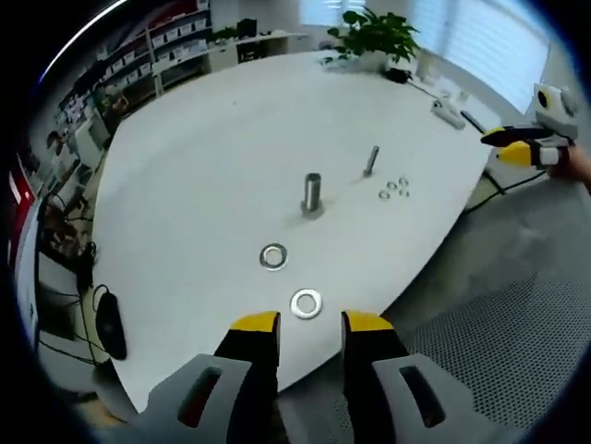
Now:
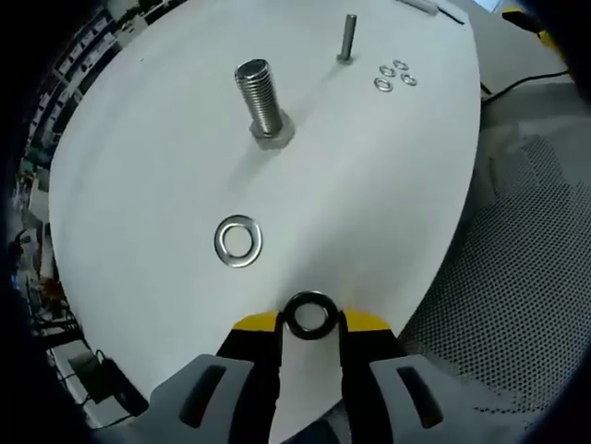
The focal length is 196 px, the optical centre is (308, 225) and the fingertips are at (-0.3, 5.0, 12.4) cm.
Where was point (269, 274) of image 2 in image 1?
[285, 279]
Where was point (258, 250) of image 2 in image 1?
[284, 265]
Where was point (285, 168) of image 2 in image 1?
[315, 230]
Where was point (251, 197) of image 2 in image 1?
[289, 238]
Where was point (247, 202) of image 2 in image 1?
[286, 240]
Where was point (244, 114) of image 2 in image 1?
[298, 191]
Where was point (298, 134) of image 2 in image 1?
[326, 214]
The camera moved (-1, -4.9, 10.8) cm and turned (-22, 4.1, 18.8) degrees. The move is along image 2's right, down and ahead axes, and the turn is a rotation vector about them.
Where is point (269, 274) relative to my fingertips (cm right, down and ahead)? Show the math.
Match in image 1: (285, 279)
Lens distortion: small
Corrected for the turn = (285, 279) rotated by (22, -4.1, -18.8) degrees = (278, 210)
Parallax in y = 210 − 274 = -64 px
Pixels from centre = 210 − 225 = -15 px
Depth = (focal length × move down − pixels from centre × move ahead) ÷ parallax = (196 × (-4.9) − (-15) × 10.8) ÷ (-64) = (-960.4 − (-162)) ÷ (-64) = -798.4 ÷ (-64) = 12.5 cm
Right of the camera = (x − centre x) × depth ÷ focal length = (269 − 308) × 12.5 ÷ 196 = -2.5 cm
Down from the camera = (y − centre y) × depth ÷ focal length = (274 − 225) × 12.5 ÷ 196 = 3.1 cm
Offset = (right, down, depth) − fingertips = (-2.5, 3.1, 12.5) − (-0.3, 5.0, 12.4) = (-2.2, -1.9, 0.1) cm
Between the fingers? no
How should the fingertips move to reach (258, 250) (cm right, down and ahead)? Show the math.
Match in image 1: (284, 265)
Lens distortion: small
Corrected for the turn = (284, 265) rotated by (22, -4.1, -18.8) degrees = (272, 198)
Parallax in y = 198 − 250 = -52 px
Pixels from centre = 198 − 225 = -27 px
Depth = (focal length × move down − pixels from centre × move ahead) ÷ parallax = (196 × (-4.9) − (-27) × 10.8) ÷ (-52) = (-960.4 − (-291.6)) ÷ (-52) = -668.8 ÷ (-52) = 12.9 cm
Right of the camera = (x − centre x) × depth ÷ focal length = (258 − 308) × 12.9 ÷ 196 = -3.3 cm
Down from the camera = (y − centre y) × depth ÷ focal length = (250 − 225) × 12.9 ÷ 196 = 1.6 cm
Offset = (right, down, depth) − fingertips = (-3.3, 1.6, 12.9) − (-0.3, 5.0, 12.4) = (-3.0, -3.4, 0.5) cm
Between the fingers? no
